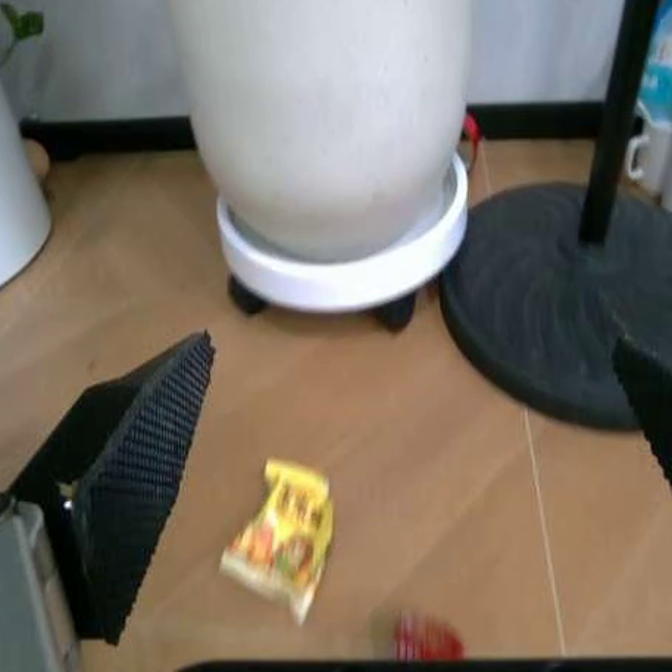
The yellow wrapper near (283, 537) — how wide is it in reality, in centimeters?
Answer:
8.8 cm
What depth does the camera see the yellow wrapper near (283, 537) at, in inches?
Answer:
19.7 in
